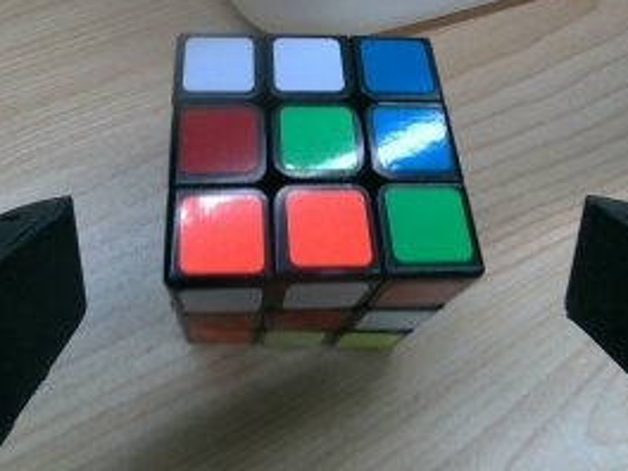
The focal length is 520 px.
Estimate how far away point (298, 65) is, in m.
0.109
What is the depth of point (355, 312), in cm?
10.7
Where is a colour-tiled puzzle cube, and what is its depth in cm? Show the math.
Pixel: (324, 250)
Opposite edges: (170, 191), (465, 191)
Size in the image = 465 − 170 = 295 px
True size ≈ 5.5 cm
Depth = focal length × true size / size in the image = 520 × 5.5 / 295 = 9.7 cm
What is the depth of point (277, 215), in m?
0.093
